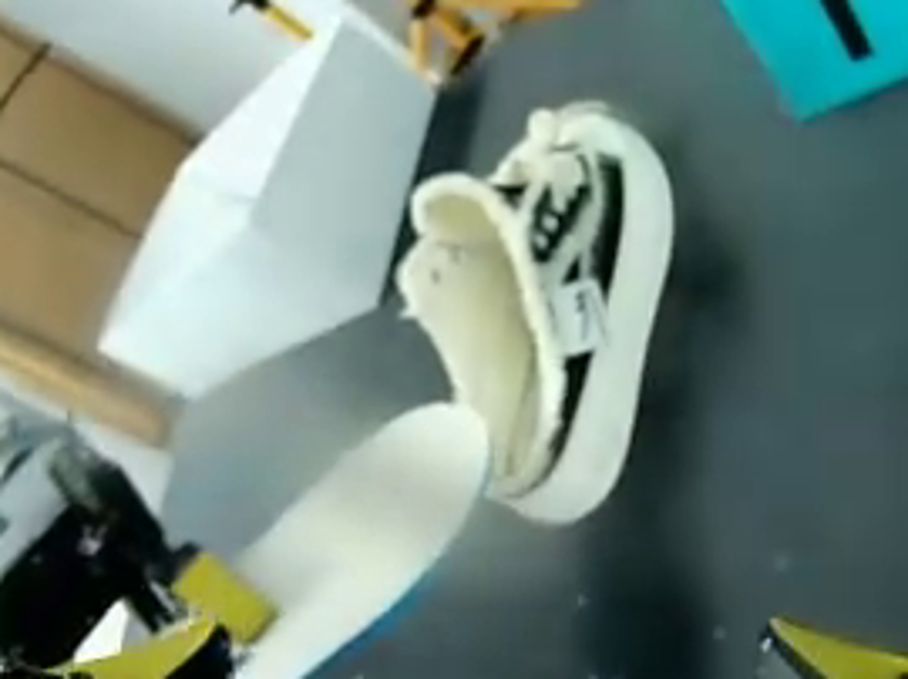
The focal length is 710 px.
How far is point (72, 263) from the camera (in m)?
1.374
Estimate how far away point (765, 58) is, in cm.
33.6
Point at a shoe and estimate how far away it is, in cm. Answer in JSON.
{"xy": [533, 277], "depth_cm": 32.5}
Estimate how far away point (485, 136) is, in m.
0.616
